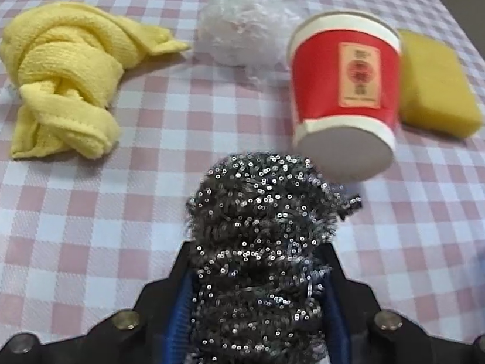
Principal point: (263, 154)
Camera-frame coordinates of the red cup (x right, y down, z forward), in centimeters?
(4.7, -5.4, 17.6)

